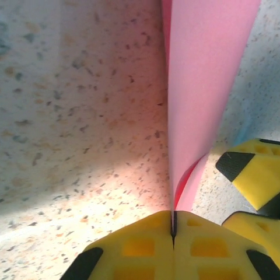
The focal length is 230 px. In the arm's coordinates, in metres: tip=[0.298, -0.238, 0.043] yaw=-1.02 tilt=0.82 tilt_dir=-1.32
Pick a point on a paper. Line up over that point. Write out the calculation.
Paper: at (209, 87)
Spot straight below the gripper: (125, 179)
Gap right in the picture ≈ 0.059 m
Gap up in the picture ≈ 0.028 m
Picture right, in the arm's axes = (cos(yaw), sin(yaw)) = (cos(-1.02), sin(-1.02)) = (0.523, -0.852)
Picture up, in the arm's axes = (-sin(yaw), cos(yaw)) = (0.852, 0.523)
Move = gap right × picture right + gap up × picture up = 0.059 × (0.523, -0.852) + 0.028 × (0.852, 0.523) = (0.055, -0.036) m
New position = tip + move = (0.298, -0.238) + (0.055, -0.036) = (0.353, -0.274) m
Length of the move = √(0.055² + (-0.036)²) = 0.066 m
Already lined up (within 0.02 m)? 0.066 ≥ 0.02, so no
